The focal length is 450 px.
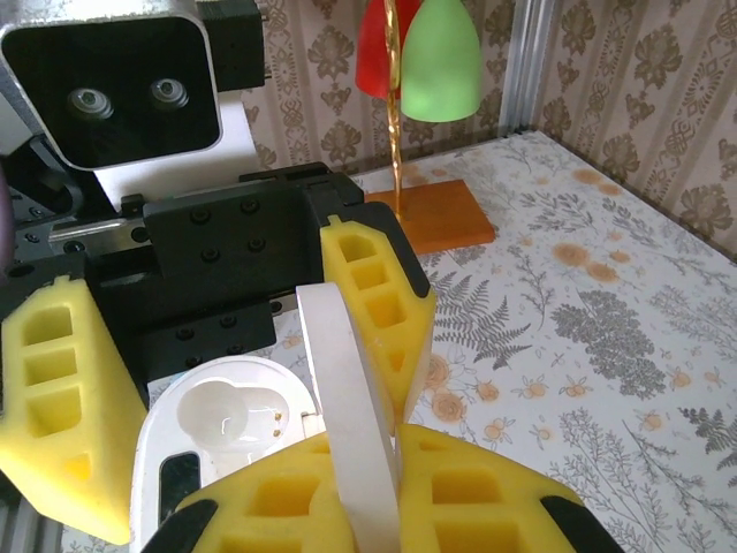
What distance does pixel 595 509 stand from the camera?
0.330m

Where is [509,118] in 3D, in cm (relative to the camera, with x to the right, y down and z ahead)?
(24.7, -28.3, 80.3)

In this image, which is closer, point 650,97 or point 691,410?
point 691,410

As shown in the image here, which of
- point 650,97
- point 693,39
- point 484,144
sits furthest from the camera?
point 484,144

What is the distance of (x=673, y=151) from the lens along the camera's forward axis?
0.561 m

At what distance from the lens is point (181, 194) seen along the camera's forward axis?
152mm

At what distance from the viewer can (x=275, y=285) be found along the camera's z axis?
0.528ft

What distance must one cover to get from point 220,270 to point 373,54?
408 millimetres

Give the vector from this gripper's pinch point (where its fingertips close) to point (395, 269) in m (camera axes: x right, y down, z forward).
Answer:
(0.006, -0.038, 0.035)

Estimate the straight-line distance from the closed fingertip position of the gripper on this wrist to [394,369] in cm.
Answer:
1.9

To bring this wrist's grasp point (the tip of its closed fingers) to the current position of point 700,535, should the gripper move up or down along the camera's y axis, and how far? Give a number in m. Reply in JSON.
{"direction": "down", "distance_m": 0.147}

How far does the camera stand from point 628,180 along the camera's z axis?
2.093ft

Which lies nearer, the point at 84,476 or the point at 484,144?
the point at 84,476

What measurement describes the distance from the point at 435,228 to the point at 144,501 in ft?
1.630

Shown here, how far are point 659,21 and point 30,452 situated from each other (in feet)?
2.275

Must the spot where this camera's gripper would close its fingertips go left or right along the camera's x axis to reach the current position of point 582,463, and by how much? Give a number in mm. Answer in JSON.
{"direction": "right", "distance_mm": 166}

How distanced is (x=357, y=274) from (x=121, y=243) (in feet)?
0.243

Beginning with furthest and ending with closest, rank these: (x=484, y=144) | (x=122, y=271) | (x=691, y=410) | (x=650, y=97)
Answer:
(x=484, y=144)
(x=650, y=97)
(x=691, y=410)
(x=122, y=271)

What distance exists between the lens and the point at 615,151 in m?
0.644

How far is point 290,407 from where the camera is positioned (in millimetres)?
101

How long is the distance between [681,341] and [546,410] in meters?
0.163

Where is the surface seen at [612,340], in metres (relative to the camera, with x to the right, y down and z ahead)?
(0.236, 0.063, 0.438)

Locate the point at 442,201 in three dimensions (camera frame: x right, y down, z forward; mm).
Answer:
(94, -99, 594)

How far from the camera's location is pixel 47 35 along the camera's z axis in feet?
0.286

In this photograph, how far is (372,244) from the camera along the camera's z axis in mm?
134

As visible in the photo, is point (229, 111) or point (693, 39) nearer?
point (229, 111)

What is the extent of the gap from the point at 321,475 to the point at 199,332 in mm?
97
